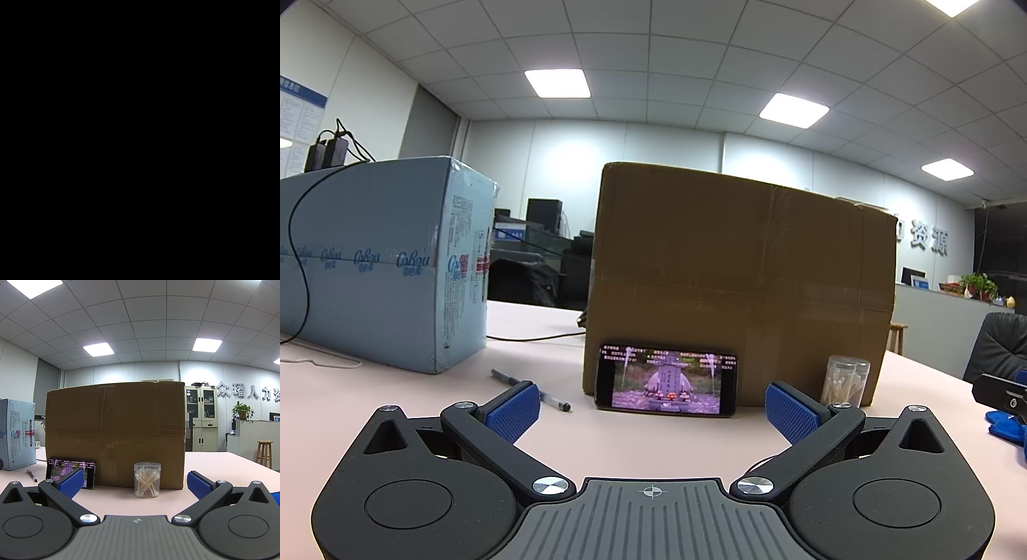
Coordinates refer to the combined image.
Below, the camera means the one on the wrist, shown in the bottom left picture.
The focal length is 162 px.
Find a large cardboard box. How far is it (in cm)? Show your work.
Pixel: (114, 435)
Opposite edges: (113, 486), (115, 383)
Apparent size = √((115 - 113)² + (486 - 383)²) = 103 px
Actual size ≈ 28.2 cm
Distance from the camera = focal length × actual size / apparent size = 162 × 28.2 / 103 = 44.4 cm
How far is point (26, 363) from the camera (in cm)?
283.3
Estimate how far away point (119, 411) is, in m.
0.416
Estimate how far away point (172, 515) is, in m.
0.274
